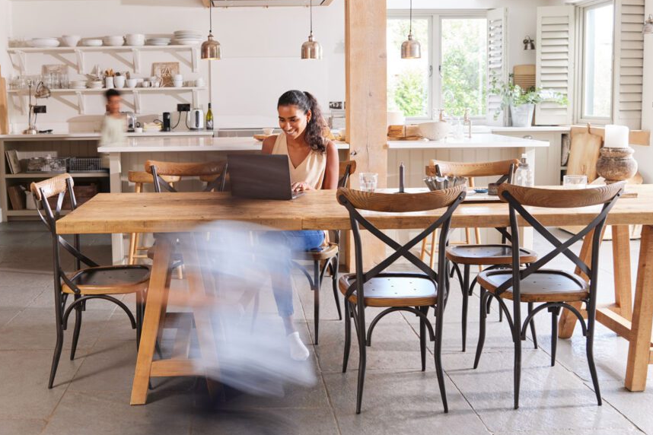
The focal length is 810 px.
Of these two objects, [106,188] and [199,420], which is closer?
[199,420]

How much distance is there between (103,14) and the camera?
9.33 metres

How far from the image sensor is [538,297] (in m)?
3.20

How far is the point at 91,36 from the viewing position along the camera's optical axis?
9340 millimetres

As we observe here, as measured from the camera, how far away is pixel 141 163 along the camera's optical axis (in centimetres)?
612

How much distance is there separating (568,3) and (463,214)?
6.59 metres

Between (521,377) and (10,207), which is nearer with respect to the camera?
(521,377)

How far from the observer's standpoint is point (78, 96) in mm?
9256

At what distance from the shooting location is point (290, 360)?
12.4 feet

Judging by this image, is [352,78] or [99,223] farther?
[352,78]

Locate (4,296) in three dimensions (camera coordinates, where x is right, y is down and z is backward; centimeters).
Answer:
(-205, 51, -515)

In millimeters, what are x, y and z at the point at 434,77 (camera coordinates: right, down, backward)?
(1287, -1677, -9689)

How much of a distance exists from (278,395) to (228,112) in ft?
21.3

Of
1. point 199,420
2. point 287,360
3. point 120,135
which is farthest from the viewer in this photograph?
point 120,135

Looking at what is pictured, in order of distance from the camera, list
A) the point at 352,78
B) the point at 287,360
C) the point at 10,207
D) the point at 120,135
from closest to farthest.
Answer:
the point at 287,360, the point at 352,78, the point at 120,135, the point at 10,207

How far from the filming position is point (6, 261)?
6.37 m

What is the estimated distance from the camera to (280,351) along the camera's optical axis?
3912 millimetres

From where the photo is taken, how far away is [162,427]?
3025mm

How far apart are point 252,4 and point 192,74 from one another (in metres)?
1.09

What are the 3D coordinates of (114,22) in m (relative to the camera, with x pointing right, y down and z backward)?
(-2.44, -2.25, -9.35)

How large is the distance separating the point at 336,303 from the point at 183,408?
1.49 m

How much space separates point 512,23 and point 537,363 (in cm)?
661

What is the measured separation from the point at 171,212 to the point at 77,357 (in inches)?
40.9
